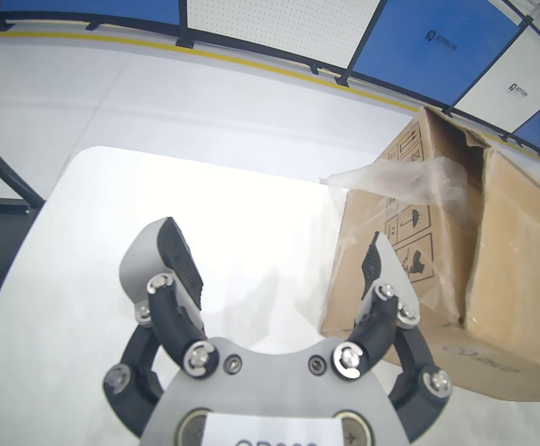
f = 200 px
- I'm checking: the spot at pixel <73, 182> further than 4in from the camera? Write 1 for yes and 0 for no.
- 1
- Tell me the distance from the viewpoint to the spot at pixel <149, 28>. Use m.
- About 1.455m.
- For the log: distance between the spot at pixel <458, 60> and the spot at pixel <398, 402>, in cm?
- About 293.6cm.
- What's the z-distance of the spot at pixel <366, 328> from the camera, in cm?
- About 7.2cm.
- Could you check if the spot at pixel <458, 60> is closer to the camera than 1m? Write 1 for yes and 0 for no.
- 0
